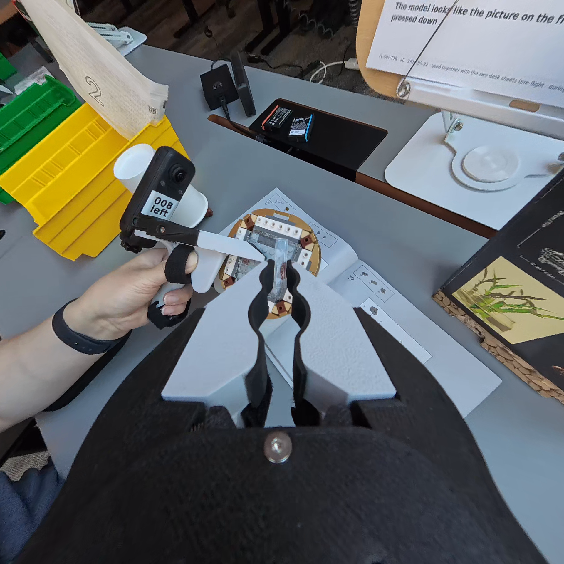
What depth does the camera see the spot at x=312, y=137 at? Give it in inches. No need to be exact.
17 inches or so.
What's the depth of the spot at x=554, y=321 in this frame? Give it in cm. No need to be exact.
I'd say 17 centimeters.
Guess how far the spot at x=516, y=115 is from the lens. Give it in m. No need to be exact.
Its depth is about 0.19 meters.
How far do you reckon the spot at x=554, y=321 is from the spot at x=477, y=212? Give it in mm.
Close to 186 millimeters.
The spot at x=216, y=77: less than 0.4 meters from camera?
No.
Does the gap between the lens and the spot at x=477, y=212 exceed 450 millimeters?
No.
